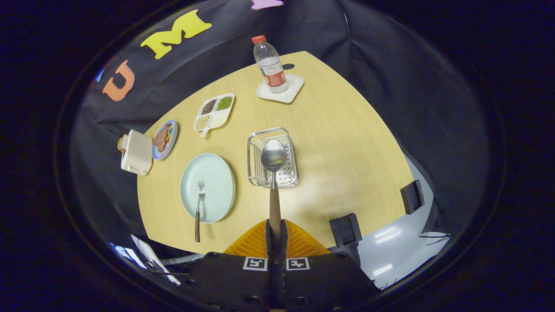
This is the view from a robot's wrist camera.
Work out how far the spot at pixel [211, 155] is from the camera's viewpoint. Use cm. 34.0 centimetres
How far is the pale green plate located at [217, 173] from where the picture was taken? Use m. 0.337 metres
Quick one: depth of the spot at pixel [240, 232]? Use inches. 10.9 inches
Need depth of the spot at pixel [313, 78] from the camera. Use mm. 391 millimetres
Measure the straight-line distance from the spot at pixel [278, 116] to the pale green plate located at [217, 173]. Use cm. 23.7 centimetres
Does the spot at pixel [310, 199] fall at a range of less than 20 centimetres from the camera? no
